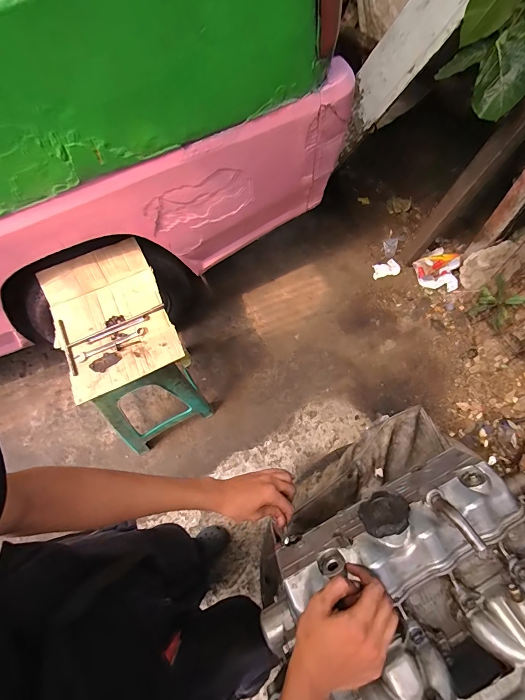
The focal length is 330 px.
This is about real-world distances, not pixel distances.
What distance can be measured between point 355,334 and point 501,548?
109.5cm

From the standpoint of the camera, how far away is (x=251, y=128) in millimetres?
834

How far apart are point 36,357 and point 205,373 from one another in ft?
2.433

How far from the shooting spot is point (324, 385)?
1377 millimetres

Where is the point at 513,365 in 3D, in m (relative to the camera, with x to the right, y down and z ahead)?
(0.941, 0.057, 1.255)

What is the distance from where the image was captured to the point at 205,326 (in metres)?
1.481

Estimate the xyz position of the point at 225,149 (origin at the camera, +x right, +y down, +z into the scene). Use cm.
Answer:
(-9.3, -51.0, 85.2)

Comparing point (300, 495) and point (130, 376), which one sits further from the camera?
point (130, 376)

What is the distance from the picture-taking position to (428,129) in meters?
1.528

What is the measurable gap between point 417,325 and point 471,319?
7.78 inches

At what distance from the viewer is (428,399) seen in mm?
1302

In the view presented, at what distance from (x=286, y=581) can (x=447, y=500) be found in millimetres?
229

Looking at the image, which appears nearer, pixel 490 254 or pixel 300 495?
pixel 300 495

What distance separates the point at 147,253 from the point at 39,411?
33.84 inches

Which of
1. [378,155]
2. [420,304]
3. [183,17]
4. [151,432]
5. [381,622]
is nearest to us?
[381,622]

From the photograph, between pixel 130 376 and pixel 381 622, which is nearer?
pixel 381 622

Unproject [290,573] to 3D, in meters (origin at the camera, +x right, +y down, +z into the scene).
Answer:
(0.036, 0.287, 0.430)

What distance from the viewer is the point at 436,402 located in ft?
4.229

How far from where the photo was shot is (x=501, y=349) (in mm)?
1281

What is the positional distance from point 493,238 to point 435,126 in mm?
625

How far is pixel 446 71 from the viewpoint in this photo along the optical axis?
1119 millimetres

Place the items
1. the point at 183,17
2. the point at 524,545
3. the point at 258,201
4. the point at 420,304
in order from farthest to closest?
the point at 420,304 > the point at 258,201 > the point at 183,17 > the point at 524,545

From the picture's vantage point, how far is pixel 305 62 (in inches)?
30.20
